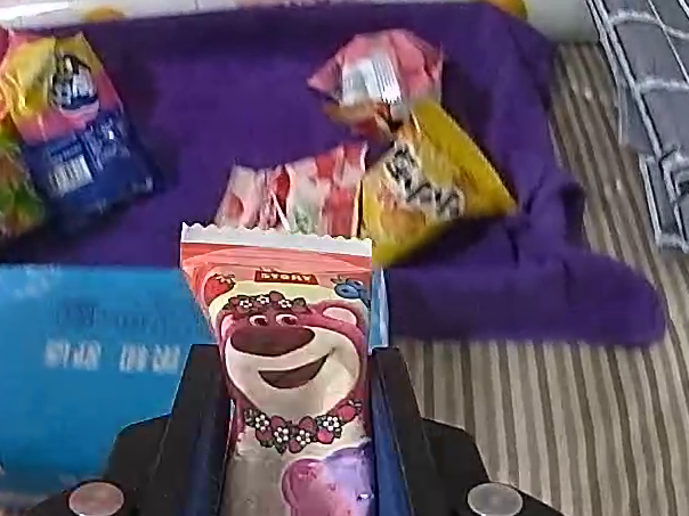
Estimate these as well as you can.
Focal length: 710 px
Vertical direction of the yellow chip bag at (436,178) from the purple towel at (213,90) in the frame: down
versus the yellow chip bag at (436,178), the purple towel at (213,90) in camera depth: farther
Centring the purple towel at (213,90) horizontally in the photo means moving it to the right.
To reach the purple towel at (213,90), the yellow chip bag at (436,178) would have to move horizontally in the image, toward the left.
